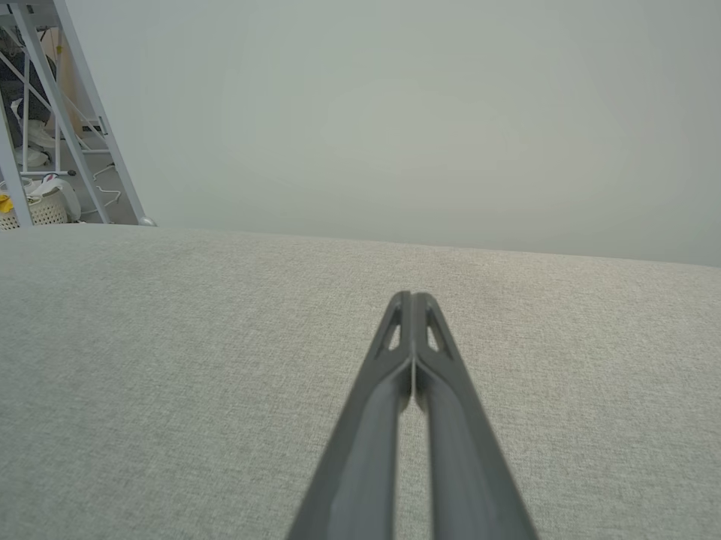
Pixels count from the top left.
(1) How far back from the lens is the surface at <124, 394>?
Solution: 10.0 in from the camera.
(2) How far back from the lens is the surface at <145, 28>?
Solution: 21.0 in from the camera.
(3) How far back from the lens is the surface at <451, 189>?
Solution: 20.1 in from the camera.
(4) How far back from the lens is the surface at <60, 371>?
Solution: 10.9 in from the camera.
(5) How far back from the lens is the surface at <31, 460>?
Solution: 8.6 in from the camera.
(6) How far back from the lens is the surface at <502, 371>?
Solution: 9.4 in from the camera.
